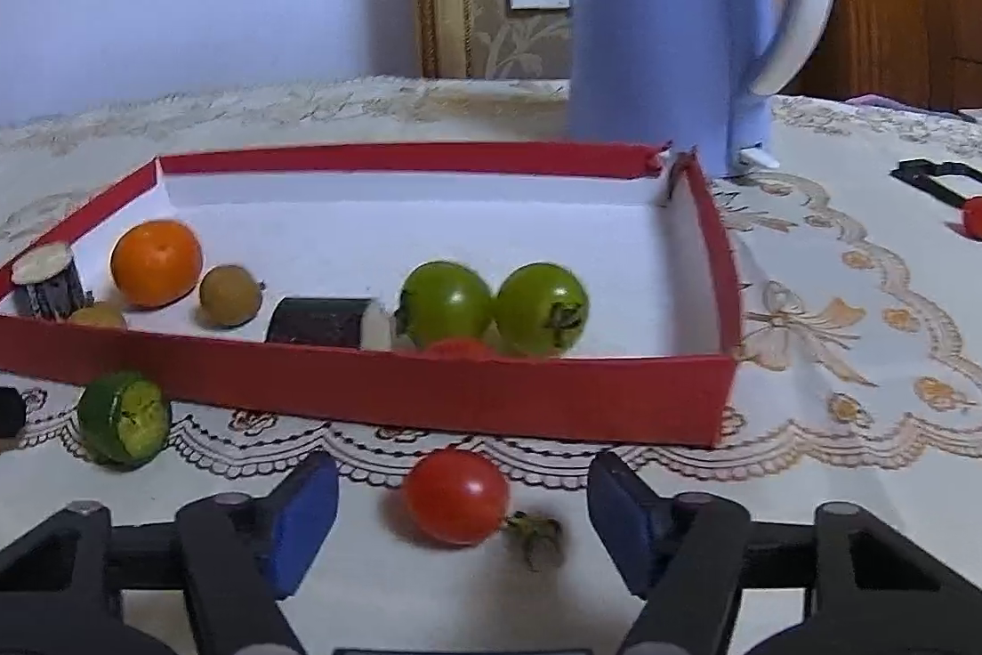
3D dist the tray at [344, 217] to the red cherry tomato at [458, 494] (cm) = 22.4
the red cherry tomato at [458, 494] width (real) (cm) = 2.7
measured depth of the tray (cm) = 35.7
